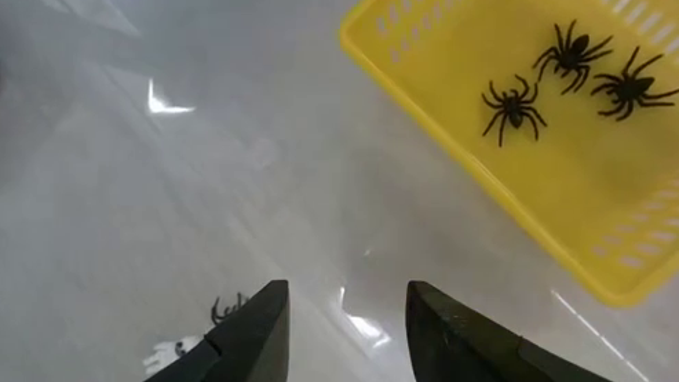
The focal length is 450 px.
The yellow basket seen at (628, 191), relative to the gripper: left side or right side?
That's right.
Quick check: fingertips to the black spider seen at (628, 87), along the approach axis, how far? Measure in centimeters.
11.3 centimeters ahead.
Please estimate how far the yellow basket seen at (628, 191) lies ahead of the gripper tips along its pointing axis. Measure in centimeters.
9.8 centimeters in the pointing direction.
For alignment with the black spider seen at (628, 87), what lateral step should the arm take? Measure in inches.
Best guess: 5.1 inches to the right.
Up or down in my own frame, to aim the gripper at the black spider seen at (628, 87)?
Move the gripper up.
